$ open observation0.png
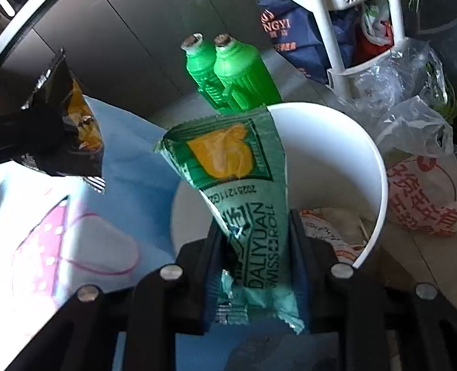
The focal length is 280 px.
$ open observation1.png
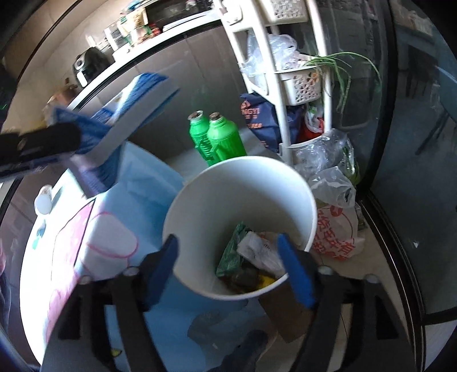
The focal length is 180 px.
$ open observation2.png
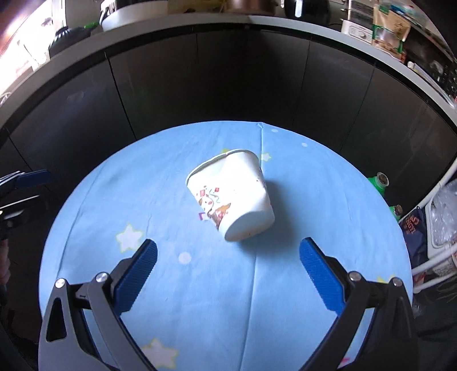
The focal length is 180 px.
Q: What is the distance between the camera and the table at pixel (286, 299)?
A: 14 cm
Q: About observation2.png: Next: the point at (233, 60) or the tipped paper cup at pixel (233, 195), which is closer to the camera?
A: The tipped paper cup at pixel (233, 195)
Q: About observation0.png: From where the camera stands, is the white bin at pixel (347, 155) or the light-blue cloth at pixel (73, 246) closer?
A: The light-blue cloth
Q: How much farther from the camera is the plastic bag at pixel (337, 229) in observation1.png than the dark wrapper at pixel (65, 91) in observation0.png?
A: 39 cm
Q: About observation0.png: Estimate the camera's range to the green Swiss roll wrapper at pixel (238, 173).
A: 12 cm
